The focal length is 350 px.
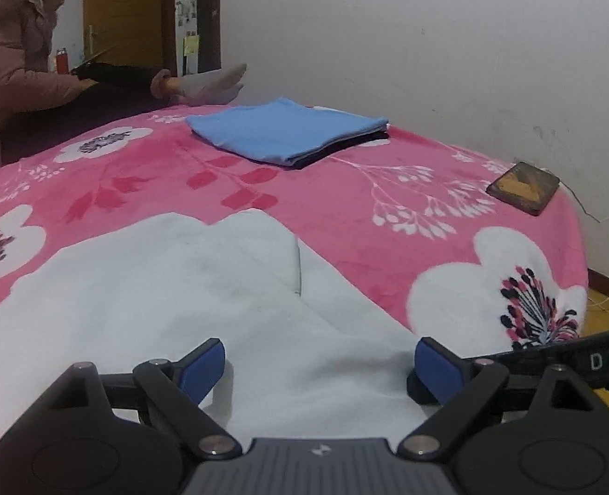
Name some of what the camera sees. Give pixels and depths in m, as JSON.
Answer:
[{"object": "white garment", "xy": [168, 297], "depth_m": 0.188}, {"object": "pink flowered blanket", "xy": [363, 204], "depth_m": 0.347}, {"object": "folded blue garment", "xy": [284, 135], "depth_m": 0.512}]

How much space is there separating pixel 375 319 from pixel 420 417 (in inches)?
2.82

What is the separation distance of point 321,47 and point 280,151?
1.197 metres

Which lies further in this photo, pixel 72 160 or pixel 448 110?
pixel 448 110

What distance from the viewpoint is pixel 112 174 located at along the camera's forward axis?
0.461 m

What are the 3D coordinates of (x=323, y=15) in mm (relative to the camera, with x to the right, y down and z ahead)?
(70, -1034, 1290)

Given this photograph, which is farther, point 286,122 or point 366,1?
point 366,1

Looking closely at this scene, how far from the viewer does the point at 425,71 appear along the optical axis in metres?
1.139

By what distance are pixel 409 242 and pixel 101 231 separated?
0.309 m

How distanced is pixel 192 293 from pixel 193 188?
0.823ft

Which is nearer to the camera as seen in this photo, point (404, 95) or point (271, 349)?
point (271, 349)

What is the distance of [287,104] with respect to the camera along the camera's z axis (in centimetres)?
67.8

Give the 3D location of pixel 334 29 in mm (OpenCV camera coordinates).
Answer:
(120, -950, 1288)

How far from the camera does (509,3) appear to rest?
2.629ft

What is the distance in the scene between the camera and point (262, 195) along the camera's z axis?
1.238ft

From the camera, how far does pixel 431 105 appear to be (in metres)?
1.185

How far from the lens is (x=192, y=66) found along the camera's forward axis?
9.311 ft

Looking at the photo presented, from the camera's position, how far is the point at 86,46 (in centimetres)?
155.2
